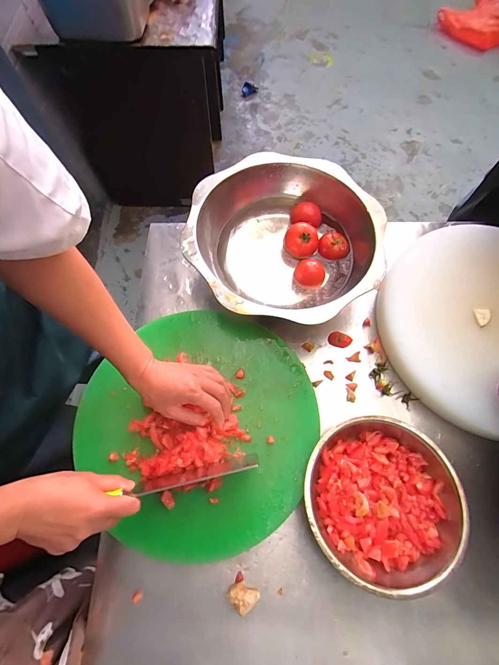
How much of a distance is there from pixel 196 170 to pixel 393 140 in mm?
1289

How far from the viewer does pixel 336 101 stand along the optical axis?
203.0 centimetres

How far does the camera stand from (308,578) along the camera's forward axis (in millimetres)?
473

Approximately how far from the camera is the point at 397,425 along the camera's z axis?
0.510 m

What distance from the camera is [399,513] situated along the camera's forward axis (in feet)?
1.542

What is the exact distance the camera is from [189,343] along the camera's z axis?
57.4 centimetres

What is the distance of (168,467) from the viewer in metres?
0.478

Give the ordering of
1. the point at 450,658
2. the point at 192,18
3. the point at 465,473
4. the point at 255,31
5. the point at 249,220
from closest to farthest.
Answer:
1. the point at 450,658
2. the point at 465,473
3. the point at 249,220
4. the point at 192,18
5. the point at 255,31

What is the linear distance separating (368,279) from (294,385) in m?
0.237

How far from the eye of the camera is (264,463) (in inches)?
19.05

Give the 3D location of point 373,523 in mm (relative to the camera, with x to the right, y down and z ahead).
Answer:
(184, 284, 466)

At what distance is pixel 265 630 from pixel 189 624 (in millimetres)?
109

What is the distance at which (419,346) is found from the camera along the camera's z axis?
60.0 centimetres

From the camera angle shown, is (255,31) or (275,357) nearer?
(275,357)

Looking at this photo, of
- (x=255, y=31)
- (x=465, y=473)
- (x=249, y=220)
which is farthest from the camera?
(x=255, y=31)

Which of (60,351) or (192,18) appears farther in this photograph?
(192,18)

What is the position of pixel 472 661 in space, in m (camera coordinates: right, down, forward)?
(0.308, 0.453, 0.431)

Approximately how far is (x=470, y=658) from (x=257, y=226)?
32.17 inches

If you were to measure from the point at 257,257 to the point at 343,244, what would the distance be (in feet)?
0.644

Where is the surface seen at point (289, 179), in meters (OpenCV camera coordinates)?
(0.090, -0.343, 0.701)

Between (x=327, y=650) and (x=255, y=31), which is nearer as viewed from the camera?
(x=327, y=650)

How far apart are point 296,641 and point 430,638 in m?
0.188

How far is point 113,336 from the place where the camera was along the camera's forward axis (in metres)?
0.405
